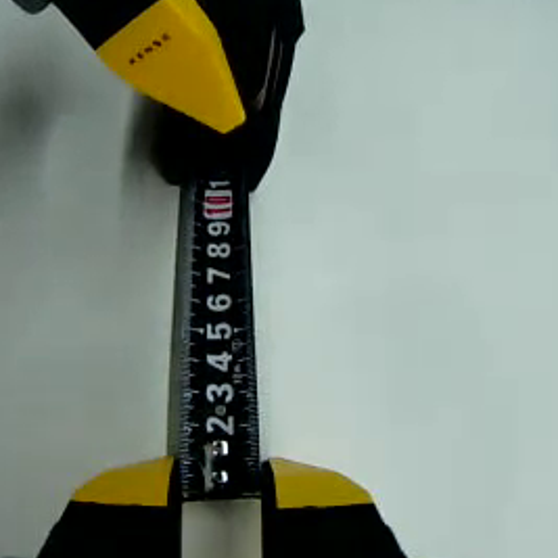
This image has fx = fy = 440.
Prompt: Check whether the width of the tape measure is under 1cm. Answer yes or no.
Response: No.

Prompt: How far does the camera sit from the tape measure? (in cm)
Response: Roughly 11.4cm.

